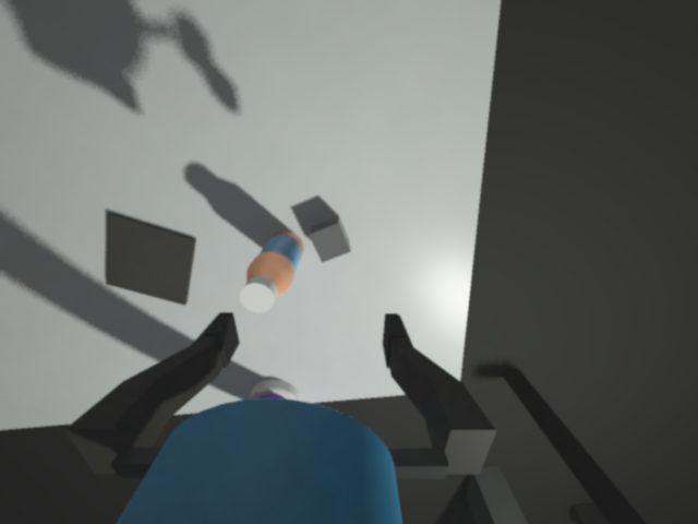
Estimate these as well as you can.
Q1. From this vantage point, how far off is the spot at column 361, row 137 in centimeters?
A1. 30

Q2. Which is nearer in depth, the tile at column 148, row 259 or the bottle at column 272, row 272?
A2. bottle

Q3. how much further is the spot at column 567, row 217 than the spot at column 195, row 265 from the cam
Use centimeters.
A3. 80

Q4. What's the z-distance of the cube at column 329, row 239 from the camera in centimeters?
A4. 31

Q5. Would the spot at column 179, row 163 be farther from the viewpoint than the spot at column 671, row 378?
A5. nope

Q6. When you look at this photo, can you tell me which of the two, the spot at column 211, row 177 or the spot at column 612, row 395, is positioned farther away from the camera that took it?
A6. spot at column 612, row 395

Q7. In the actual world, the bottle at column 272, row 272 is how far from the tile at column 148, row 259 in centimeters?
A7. 22

